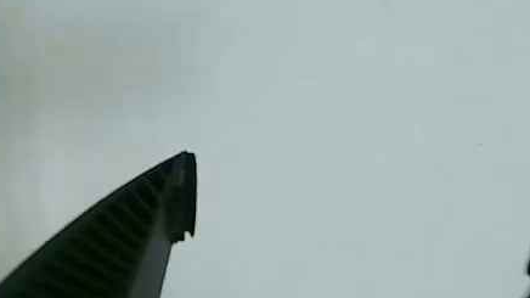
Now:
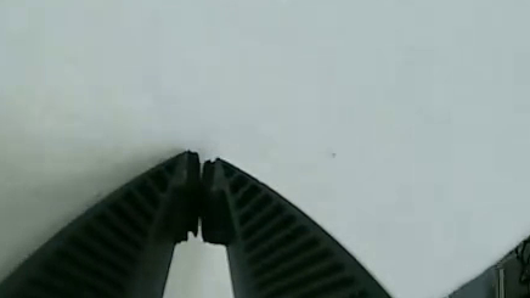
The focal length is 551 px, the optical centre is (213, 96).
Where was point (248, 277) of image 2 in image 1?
on the gripper
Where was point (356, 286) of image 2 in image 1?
on the gripper
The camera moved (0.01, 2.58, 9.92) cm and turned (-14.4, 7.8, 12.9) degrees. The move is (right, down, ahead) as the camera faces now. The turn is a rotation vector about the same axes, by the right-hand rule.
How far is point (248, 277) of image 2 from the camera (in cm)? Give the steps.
Match in image 1: it moves with the camera, so can't triangulate
Depth by eye ≈ 9.4 cm
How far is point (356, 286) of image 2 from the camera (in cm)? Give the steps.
Match in image 1: it moves with the camera, so can't triangulate
Depth by eye ≈ 9.0 cm
